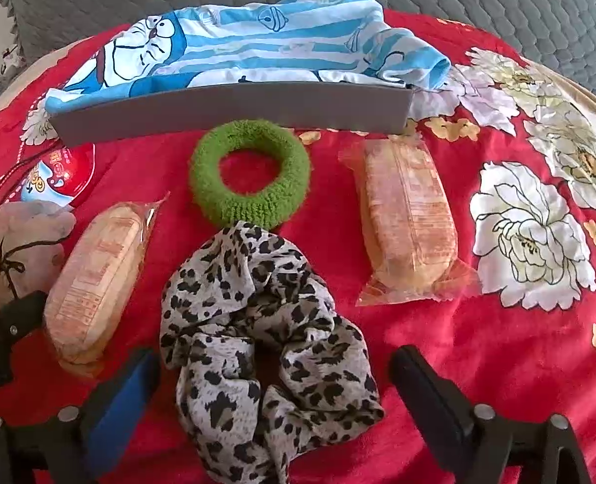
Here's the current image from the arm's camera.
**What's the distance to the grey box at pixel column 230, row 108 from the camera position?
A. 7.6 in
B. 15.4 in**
A

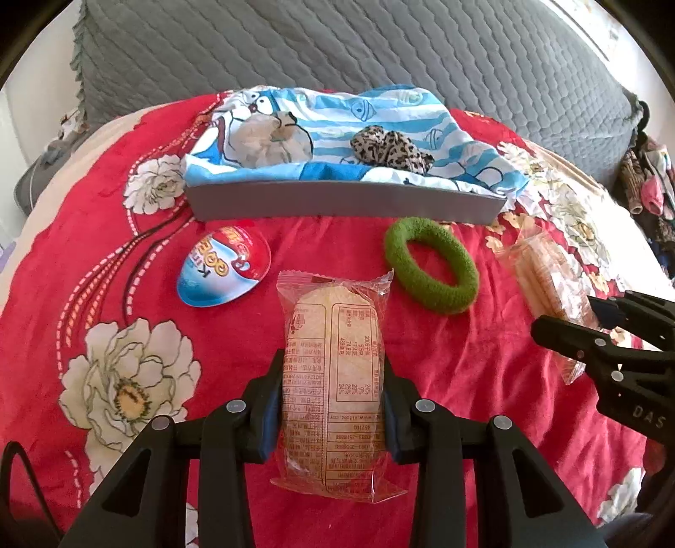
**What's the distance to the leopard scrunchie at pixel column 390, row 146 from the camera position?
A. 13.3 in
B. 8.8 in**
B

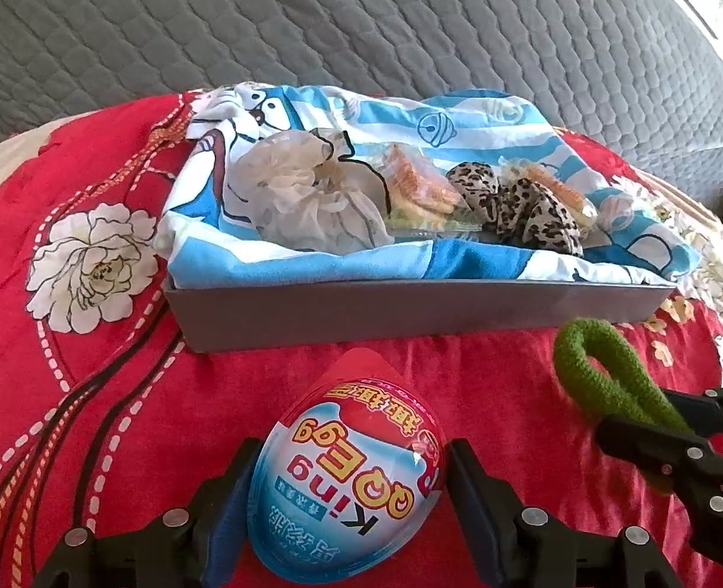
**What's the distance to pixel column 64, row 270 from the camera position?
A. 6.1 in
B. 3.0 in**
A

